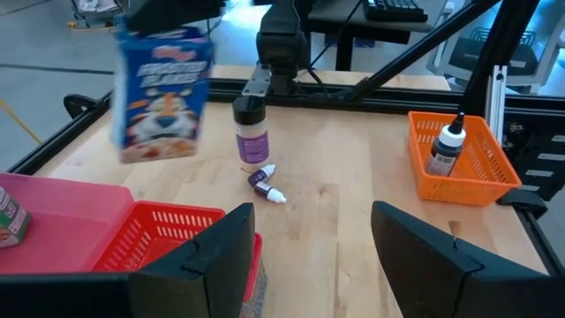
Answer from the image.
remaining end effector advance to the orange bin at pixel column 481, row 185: 9 in
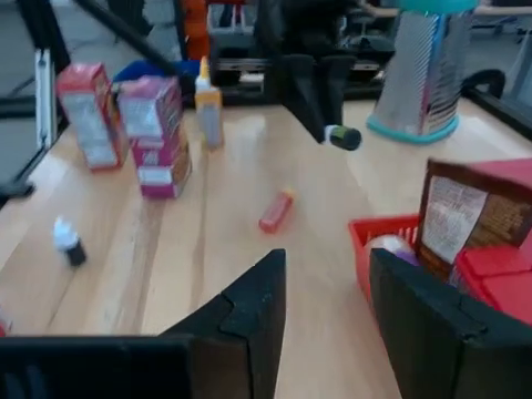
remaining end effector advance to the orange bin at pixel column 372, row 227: 7 in
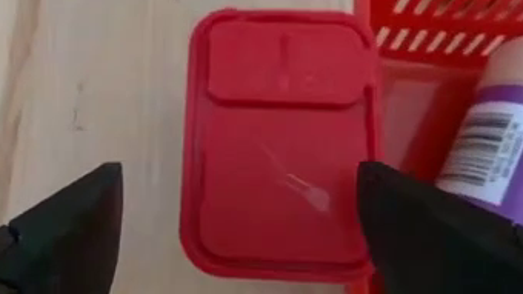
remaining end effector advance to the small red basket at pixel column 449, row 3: 3 in
